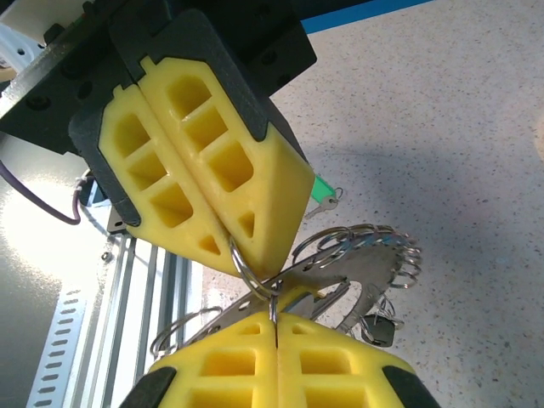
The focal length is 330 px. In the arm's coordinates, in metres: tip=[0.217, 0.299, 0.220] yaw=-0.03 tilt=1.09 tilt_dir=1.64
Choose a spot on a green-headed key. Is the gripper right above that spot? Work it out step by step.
Green-headed key: at (321, 189)
Going straight down, the gripper lands at: (329, 404)
Gap right in the picture: about 0.012 m, after correcting for the viewing angle (in raw pixels, the point is left of the landing spot)
Gap up in the picture: about 0.208 m
Picture right, in the arm's axes = (cos(yaw), sin(yaw)) = (cos(-0.03), sin(-0.03)) = (1.000, -0.030)
Picture up, in the arm's axes = (-sin(yaw), cos(yaw)) = (0.030, 1.000)
Move = gap right * picture right + gap up * picture up = 0.012 * (1.000, -0.030) + 0.208 * (0.030, 1.000) = (0.018, 0.208) m
Goal = tip + move = (0.217, 0.299) + (0.018, 0.208) = (0.235, 0.507) m
Distance to move = sqrt(0.018^2 + 0.208^2) = 0.209 m
Lined up (within 0.02 m)? 0.209 >= 0.02, so no
